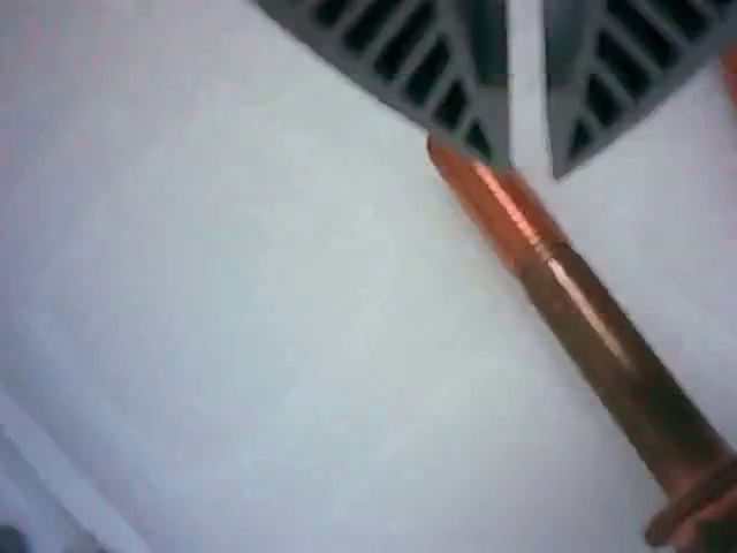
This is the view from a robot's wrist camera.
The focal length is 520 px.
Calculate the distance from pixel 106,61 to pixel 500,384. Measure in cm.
about 16.8 centimetres
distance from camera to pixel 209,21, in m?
about 0.152 metres
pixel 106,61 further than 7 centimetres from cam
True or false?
true
